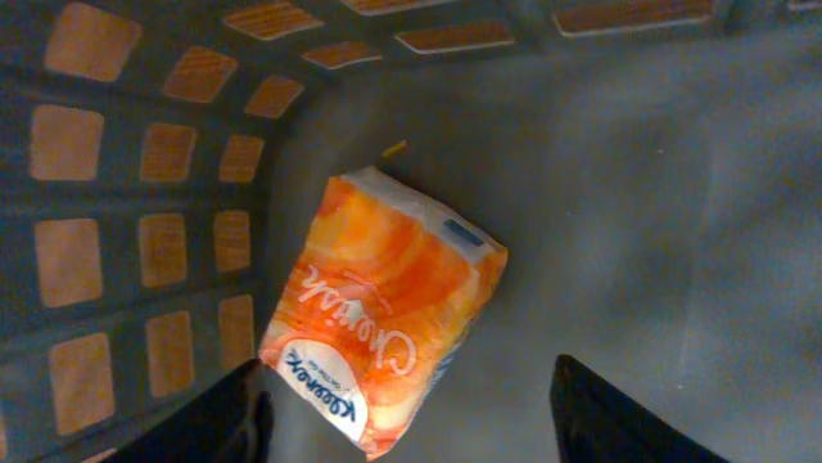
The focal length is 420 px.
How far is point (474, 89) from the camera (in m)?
0.122
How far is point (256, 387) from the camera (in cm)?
9.2
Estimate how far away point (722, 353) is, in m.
0.102
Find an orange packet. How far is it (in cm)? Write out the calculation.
Pixel: (398, 270)
Edge pixels: (295, 265), (450, 359)
Apparent size = sqrt((450 - 295)**2 + (359 - 265)**2) = 181 px
Real size ~ 5.3 cm
Distance from the camera = focal length * real size / apparent size = 420 * 5.3 / 181 = 12.3 cm
